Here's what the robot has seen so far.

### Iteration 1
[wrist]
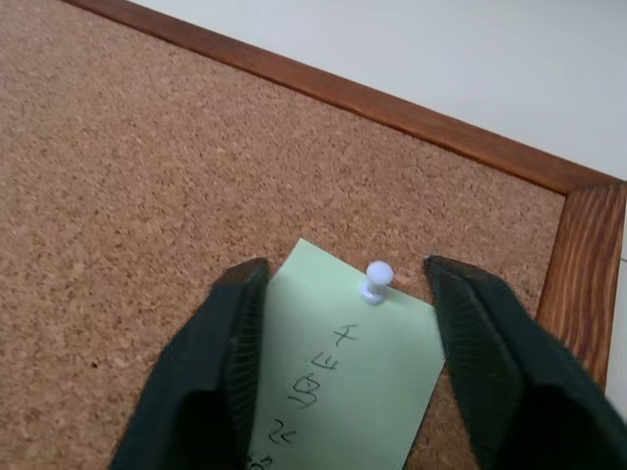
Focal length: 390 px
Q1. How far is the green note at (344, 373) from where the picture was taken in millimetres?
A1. 95

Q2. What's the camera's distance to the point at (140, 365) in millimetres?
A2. 94

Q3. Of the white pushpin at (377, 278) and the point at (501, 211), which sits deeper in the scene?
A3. point at (501, 211)

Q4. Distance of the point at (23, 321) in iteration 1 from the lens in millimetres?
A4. 99


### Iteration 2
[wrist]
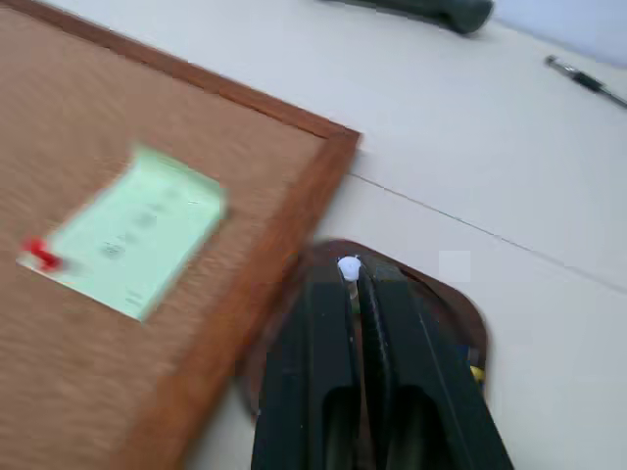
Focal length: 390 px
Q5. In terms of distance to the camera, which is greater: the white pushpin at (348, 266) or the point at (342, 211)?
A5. point at (342, 211)

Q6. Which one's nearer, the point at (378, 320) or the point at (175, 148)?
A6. point at (378, 320)

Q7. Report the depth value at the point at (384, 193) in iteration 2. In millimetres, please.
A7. 223


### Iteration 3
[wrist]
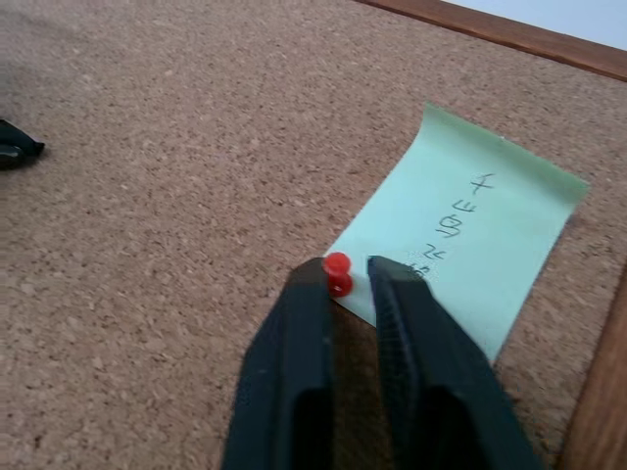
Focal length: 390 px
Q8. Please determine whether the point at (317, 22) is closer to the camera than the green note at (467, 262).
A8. no


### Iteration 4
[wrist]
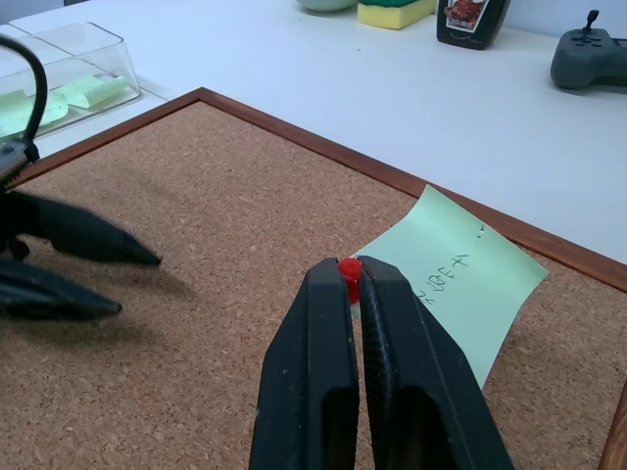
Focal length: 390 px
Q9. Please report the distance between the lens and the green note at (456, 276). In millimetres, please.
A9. 143

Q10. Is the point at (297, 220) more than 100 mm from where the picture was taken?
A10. yes

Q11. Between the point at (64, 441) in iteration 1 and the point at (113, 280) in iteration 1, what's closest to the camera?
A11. point at (64, 441) in iteration 1

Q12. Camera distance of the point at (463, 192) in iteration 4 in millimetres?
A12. 263


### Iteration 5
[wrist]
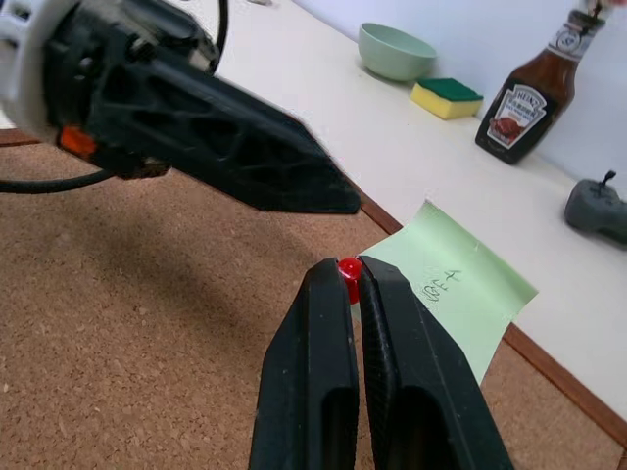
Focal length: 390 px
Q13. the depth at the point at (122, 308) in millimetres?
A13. 188

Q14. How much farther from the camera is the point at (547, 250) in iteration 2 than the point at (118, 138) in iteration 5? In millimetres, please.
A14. 108

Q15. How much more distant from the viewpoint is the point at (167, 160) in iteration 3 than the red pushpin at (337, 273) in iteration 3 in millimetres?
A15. 42

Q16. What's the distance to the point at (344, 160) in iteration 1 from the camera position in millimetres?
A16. 143

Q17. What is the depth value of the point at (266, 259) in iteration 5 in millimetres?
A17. 240

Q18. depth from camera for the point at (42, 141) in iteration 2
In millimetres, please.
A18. 182

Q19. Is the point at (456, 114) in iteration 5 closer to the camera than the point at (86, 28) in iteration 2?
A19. no

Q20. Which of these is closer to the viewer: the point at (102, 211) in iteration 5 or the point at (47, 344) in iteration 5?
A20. point at (47, 344) in iteration 5

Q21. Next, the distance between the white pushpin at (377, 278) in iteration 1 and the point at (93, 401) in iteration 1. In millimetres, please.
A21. 74

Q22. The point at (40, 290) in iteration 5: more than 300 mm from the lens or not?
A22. no

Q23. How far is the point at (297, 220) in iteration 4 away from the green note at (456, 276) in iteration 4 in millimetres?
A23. 117

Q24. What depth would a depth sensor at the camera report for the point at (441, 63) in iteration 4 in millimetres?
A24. 428

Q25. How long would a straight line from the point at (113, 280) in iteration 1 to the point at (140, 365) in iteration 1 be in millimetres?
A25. 27

